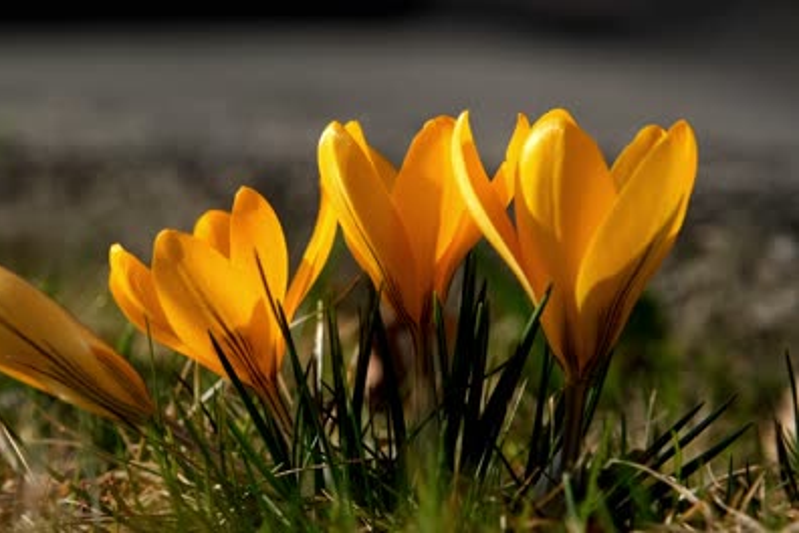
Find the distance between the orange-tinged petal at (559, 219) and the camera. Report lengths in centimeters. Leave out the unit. 38
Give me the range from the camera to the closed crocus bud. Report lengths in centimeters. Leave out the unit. 40
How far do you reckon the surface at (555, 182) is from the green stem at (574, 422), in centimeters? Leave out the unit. 4
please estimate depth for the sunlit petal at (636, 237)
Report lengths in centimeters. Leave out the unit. 38
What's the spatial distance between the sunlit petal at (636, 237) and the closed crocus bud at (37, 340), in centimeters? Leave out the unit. 10
